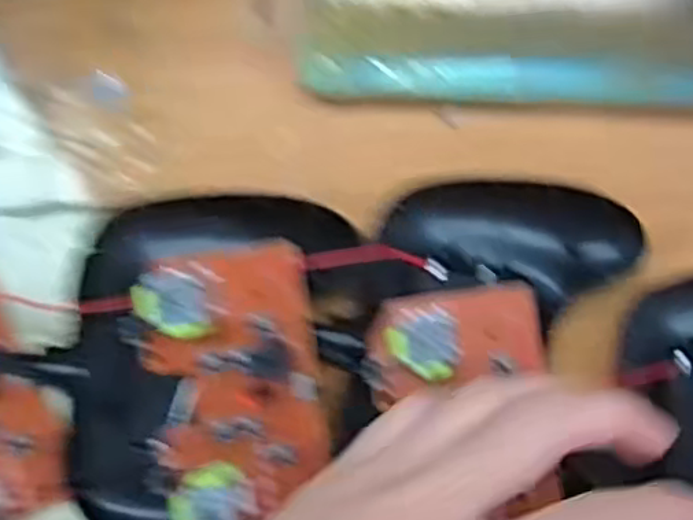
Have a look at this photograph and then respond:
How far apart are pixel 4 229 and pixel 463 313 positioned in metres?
0.161

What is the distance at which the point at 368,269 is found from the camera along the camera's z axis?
27.9cm

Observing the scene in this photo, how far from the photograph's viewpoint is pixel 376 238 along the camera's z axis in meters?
0.276

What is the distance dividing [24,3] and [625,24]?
0.201 meters

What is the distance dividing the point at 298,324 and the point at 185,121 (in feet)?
0.272

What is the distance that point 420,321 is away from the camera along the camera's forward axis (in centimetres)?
26.9

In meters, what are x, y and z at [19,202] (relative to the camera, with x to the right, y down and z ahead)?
(-0.107, -0.021, 0.309)

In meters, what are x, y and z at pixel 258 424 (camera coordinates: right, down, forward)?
(-0.025, 0.053, 0.277)

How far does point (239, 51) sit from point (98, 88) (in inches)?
1.94

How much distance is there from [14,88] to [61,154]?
27mm

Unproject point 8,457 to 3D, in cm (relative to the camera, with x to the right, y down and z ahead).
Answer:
(-11.2, 6.8, 31.9)

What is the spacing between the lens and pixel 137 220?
0.289m

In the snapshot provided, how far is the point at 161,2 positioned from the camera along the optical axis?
0.971ft

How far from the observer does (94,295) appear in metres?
0.290

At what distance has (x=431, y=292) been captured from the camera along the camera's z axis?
28.1cm

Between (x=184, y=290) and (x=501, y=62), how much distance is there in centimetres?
12.4

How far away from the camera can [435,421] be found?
0.673 feet

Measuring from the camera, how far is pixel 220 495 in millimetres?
274
